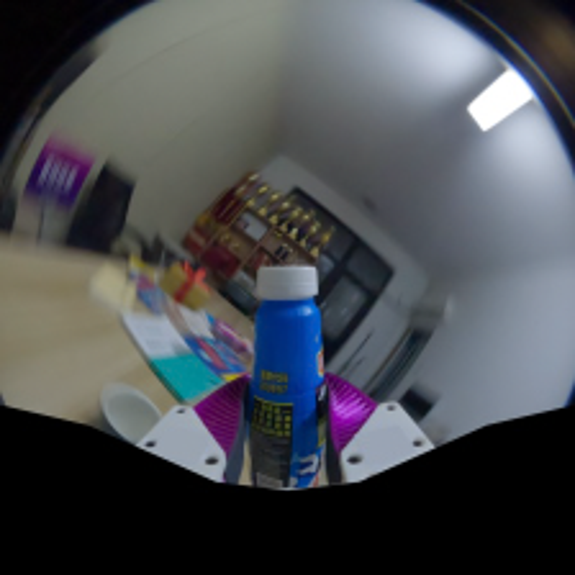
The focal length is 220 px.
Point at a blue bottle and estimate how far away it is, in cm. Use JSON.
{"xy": [286, 368], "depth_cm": 10.0}
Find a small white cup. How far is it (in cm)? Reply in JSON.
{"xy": [129, 411], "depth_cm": 15.8}
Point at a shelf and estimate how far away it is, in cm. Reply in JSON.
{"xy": [257, 227], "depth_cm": 339.0}
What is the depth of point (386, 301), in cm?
370.0
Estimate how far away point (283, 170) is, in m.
3.576
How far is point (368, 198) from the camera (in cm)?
312.5
